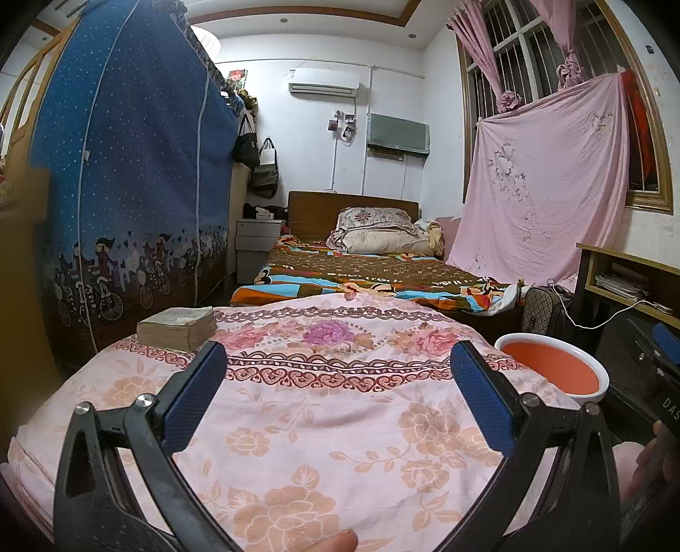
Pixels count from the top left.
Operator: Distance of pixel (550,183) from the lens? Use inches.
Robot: Approximately 40.2 inches.
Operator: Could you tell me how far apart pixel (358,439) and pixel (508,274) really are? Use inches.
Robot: Approximately 63.1 inches.
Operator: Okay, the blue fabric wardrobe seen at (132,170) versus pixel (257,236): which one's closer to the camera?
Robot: The blue fabric wardrobe seen at (132,170).
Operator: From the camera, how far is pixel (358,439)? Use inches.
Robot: Approximately 7.0 inches.
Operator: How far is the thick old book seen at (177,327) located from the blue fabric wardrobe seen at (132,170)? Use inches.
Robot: Approximately 28.3 inches.
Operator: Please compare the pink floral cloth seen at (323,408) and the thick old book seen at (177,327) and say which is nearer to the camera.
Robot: The pink floral cloth.
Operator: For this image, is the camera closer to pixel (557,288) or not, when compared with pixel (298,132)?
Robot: Yes.
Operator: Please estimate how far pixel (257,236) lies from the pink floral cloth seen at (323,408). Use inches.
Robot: Approximately 86.3 inches.
